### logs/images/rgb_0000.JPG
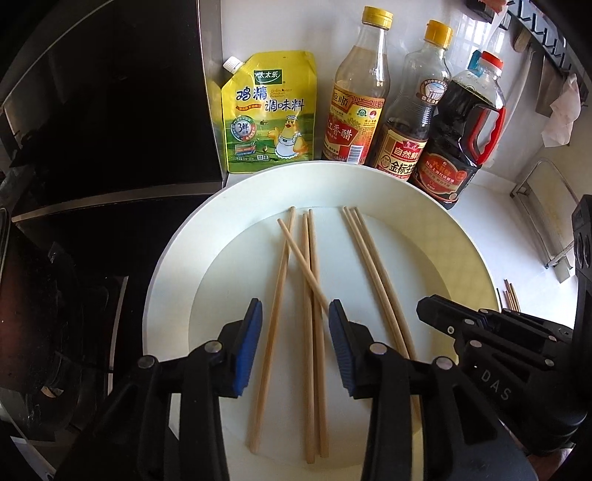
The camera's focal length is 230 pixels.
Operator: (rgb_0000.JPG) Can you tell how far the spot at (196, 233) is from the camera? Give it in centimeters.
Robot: About 17.3 centimetres
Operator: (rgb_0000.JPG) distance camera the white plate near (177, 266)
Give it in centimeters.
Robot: About 15.9 centimetres
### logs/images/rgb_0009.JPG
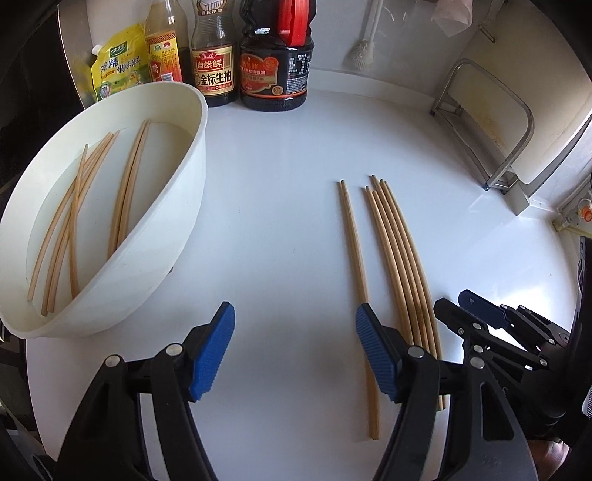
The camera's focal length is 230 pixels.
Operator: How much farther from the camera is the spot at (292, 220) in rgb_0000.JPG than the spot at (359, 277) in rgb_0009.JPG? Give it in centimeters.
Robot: 5.5 centimetres
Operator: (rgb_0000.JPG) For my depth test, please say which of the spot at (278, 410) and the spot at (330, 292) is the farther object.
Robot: The spot at (330, 292)
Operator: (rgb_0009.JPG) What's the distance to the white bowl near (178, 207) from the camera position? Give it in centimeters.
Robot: About 12.1 centimetres
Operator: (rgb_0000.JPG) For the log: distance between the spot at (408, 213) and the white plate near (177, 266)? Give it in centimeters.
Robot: About 22.8 centimetres
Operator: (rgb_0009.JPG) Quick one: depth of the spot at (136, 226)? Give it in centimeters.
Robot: About 9.1 centimetres
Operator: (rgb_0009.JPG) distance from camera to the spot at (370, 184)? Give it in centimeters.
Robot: About 22.9 centimetres
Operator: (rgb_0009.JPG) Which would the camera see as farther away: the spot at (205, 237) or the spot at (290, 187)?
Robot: The spot at (290, 187)
